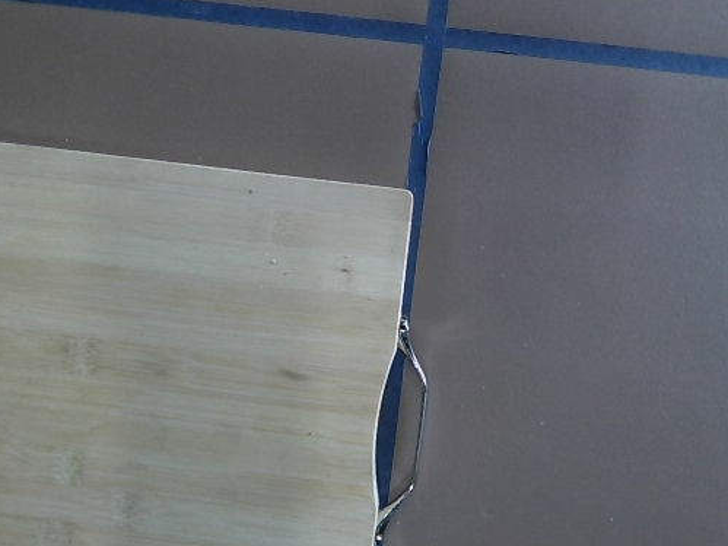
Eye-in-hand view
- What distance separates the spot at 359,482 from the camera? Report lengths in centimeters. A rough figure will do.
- 35 centimeters
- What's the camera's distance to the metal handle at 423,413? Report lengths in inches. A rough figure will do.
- 14 inches
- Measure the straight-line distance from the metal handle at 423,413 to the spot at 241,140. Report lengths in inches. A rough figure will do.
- 7 inches
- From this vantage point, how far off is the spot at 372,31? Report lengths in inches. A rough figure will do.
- 14 inches
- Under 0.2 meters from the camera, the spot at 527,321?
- No
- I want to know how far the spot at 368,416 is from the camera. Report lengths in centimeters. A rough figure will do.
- 34 centimeters
